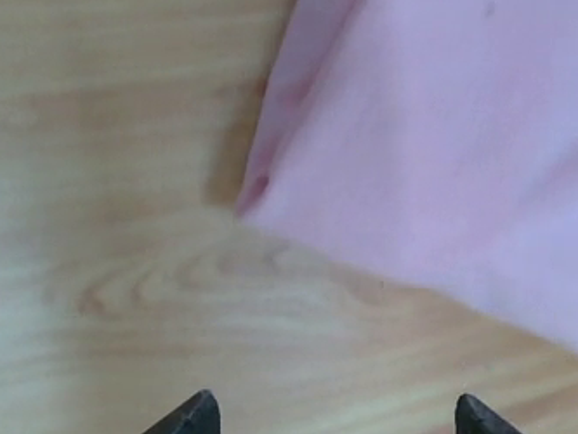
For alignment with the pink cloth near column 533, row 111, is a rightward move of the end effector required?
yes

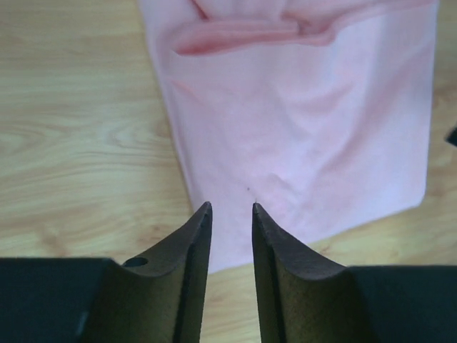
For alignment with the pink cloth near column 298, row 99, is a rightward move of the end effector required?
yes

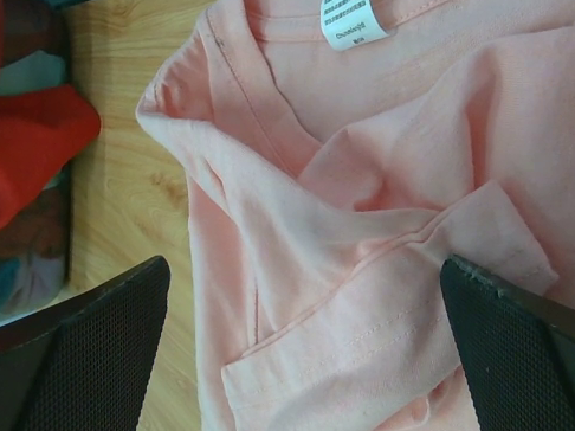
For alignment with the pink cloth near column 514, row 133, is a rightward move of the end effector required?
yes

